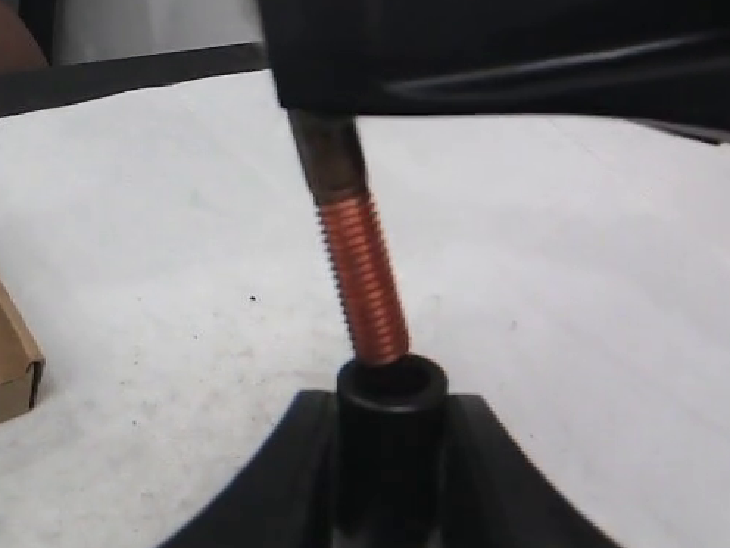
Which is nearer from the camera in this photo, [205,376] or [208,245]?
[205,376]

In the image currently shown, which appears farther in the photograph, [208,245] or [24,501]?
[208,245]

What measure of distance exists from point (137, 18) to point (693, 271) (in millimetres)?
1082

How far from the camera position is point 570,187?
73.1 cm

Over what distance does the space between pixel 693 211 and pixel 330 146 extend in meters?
0.733

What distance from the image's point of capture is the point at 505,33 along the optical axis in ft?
0.300

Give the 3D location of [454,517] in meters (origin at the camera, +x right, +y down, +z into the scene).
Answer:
(0.012, 0.034, 0.102)

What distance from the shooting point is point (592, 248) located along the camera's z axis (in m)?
0.664

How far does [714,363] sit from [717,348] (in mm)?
23

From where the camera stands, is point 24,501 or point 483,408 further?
point 24,501

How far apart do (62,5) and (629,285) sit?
134.5 cm

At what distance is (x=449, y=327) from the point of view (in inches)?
20.79

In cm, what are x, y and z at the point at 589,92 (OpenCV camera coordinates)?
(2.8, -2.2, 8.9)

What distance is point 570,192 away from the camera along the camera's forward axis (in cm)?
72.4

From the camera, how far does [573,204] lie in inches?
27.94

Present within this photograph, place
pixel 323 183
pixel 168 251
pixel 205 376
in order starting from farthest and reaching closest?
pixel 168 251 > pixel 205 376 > pixel 323 183

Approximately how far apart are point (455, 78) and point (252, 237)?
442 millimetres

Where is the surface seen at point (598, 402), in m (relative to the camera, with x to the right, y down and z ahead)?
(0.168, 0.093, 0.525)

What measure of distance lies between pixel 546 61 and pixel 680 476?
48.4cm

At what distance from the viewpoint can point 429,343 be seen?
1.669ft

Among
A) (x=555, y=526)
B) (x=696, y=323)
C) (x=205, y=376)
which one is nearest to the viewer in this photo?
(x=555, y=526)

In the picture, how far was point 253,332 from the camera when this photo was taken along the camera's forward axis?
465 millimetres

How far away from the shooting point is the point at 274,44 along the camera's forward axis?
93 mm
